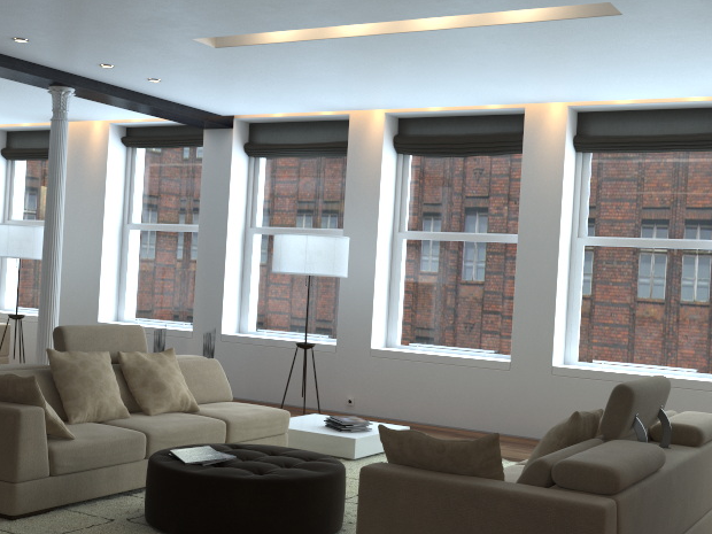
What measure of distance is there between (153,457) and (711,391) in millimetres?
5109

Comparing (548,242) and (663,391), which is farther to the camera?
(548,242)

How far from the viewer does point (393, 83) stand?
852 cm

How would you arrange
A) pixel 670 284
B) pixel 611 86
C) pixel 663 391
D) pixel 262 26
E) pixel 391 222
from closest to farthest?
pixel 663 391
pixel 262 26
pixel 611 86
pixel 670 284
pixel 391 222

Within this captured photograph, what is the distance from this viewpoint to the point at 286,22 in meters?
6.67

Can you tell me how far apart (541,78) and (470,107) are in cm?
164

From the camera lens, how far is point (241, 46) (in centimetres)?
745

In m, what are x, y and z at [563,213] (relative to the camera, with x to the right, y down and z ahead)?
(1.86, -0.48, 9.19)

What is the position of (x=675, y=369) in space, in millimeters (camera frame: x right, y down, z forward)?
(2768, 886, 8896)

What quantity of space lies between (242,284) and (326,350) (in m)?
1.49

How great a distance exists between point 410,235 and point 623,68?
3.27m

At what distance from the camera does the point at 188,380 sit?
7.17 metres

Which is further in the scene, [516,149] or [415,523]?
[516,149]

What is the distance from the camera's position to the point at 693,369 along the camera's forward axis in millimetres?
8877

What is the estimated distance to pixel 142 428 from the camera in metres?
6.03

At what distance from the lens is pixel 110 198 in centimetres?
1190

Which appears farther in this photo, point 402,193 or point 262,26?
point 402,193

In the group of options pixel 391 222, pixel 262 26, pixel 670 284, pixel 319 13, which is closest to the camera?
pixel 319 13

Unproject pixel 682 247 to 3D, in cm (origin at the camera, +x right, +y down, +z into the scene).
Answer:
(284, -17, 895)

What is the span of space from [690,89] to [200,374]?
4.42m

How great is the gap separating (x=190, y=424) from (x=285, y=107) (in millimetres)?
4493

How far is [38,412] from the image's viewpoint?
519 centimetres

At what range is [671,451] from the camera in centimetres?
502
